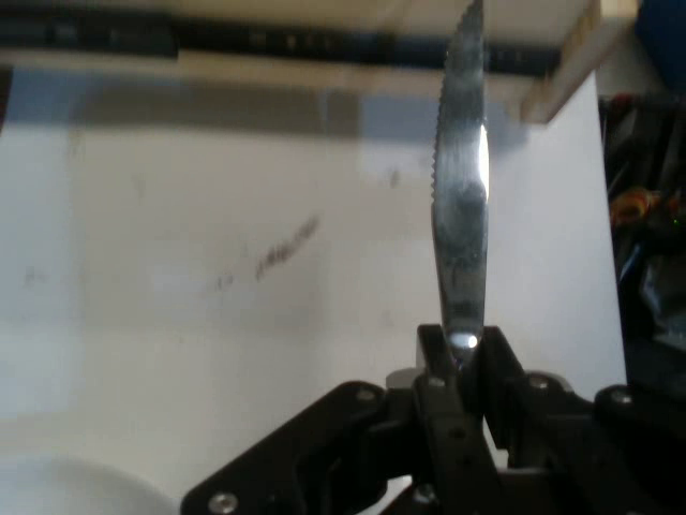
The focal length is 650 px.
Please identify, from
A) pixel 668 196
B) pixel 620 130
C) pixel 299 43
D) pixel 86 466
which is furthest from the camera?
pixel 620 130

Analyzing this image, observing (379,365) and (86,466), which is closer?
(86,466)

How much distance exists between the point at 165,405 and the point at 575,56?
0.264 m

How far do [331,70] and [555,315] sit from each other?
18.1cm

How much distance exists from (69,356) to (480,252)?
0.242 m

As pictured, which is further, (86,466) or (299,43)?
(299,43)

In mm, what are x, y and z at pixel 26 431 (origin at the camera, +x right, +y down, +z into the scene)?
(-155, 85, 319)

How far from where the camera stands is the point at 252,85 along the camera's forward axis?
1.266 ft

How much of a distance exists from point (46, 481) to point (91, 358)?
62 millimetres

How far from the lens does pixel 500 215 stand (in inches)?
14.75

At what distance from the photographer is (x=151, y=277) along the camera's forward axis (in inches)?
13.66

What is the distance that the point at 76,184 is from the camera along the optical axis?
1.176 ft

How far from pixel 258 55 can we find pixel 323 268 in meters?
0.116

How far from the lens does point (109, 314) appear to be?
0.339 m

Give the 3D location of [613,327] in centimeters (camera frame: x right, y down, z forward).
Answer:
(14.9, 3.9, 36.0)

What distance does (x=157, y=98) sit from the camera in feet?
1.239

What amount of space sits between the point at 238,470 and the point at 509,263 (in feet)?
0.924

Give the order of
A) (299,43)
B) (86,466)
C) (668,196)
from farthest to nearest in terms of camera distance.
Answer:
1. (668,196)
2. (299,43)
3. (86,466)

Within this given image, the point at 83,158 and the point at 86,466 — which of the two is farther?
the point at 83,158

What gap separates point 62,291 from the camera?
1.117 ft

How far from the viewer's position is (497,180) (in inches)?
14.99

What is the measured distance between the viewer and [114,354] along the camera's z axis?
33.3cm

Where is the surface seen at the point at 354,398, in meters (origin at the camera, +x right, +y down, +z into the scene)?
(0.002, 0.030, 0.136)
